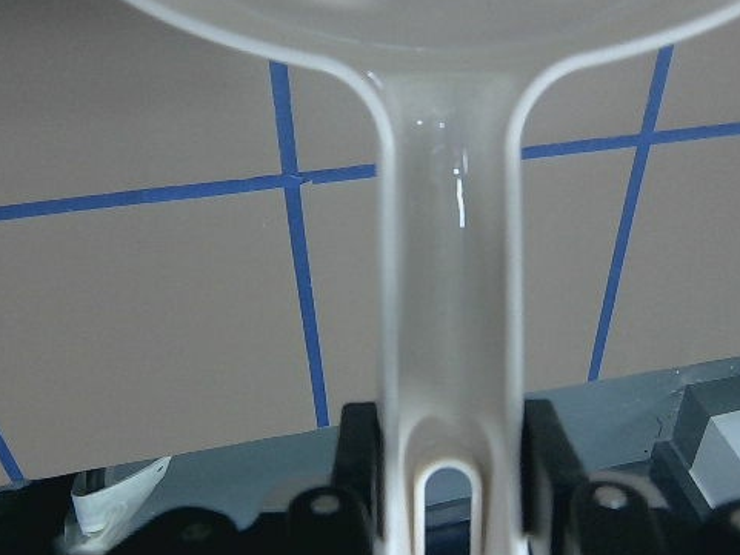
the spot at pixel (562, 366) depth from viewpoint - 60.7cm
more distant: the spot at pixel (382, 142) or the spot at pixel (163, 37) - the spot at pixel (163, 37)
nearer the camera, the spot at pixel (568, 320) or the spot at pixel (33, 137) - the spot at pixel (33, 137)
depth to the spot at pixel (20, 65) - 37.5cm
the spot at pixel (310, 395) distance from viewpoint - 57.0cm
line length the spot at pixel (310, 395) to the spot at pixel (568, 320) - 21.5cm
